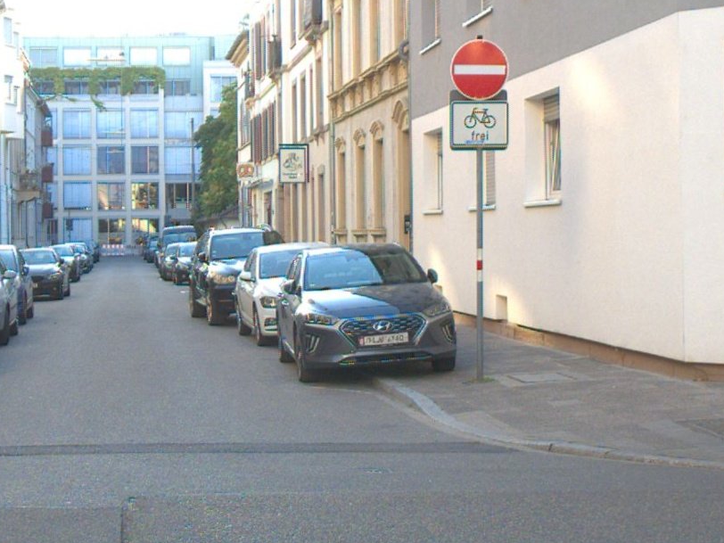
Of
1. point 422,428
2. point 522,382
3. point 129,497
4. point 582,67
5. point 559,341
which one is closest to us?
point 129,497

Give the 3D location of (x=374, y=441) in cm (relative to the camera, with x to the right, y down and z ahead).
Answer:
(9, 125, 1123)

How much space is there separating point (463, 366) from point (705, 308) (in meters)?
3.45

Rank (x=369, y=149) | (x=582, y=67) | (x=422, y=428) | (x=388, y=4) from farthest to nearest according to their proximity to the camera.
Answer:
1. (x=369, y=149)
2. (x=388, y=4)
3. (x=582, y=67)
4. (x=422, y=428)

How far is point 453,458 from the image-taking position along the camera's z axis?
10.3 meters

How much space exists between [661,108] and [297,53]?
31.7m

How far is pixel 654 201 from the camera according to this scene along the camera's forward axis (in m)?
14.9

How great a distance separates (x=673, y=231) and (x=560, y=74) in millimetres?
3996

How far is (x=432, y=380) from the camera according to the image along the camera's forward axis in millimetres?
15519

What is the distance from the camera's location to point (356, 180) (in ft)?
113

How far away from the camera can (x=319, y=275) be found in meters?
18.0

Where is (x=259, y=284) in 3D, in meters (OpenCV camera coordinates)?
(-1.59, 0.19, 22.31)

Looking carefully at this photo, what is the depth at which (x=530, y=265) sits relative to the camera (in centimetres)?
1937

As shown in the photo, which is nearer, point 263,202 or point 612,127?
point 612,127

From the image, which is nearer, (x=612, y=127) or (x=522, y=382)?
(x=522, y=382)

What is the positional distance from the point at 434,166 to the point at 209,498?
17.8m

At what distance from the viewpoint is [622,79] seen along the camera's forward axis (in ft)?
51.4

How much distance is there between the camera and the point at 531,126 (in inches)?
760

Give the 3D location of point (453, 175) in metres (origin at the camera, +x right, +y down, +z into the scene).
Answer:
(1.49, -1.50, 23.77)

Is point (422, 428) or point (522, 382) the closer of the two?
point (422, 428)

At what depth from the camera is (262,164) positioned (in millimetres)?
57207

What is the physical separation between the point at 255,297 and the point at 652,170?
8794 millimetres

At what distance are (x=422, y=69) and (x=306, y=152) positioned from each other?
17000mm
